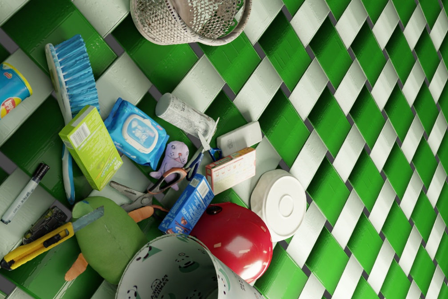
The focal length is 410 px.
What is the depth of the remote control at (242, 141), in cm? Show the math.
Edge pixels: (218, 147), (260, 128)
Real size parallel to the image plane ≈ 12.1 cm
Apparent size = √((260 − 218)² + (147 − 128)²) = 46 px
Distance = focal length × real size ÷ apparent size = 410 × 12.1 ÷ 46 = 107.8 cm
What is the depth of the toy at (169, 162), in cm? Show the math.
Edge pixels: (185, 144), (165, 180)
Real size parallel to the image plane ≈ 9.5 cm
Apparent size = √((185 − 165)² + (180 − 144)²) = 41 px
Distance = focal length × real size ÷ apparent size = 410 × 9.5 ÷ 41 = 95.0 cm
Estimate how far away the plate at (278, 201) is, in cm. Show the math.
Edge pixels: (276, 169), (276, 242)
Real size parallel to the image plane ≈ 20.5 cm
Apparent size = 242 − 169 = 73 px
Distance = focal length × real size ÷ apparent size = 410 × 20.5 ÷ 73 = 115.1 cm
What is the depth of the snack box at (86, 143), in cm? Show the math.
Edge pixels: (74, 117), (112, 176)
Real size parallel to the image plane ≈ 13.7 cm
Apparent size = √((112 − 74)² + (176 − 117)²) = 70 px
Distance = focal length × real size ÷ apparent size = 410 × 13.7 ÷ 70 = 80.2 cm
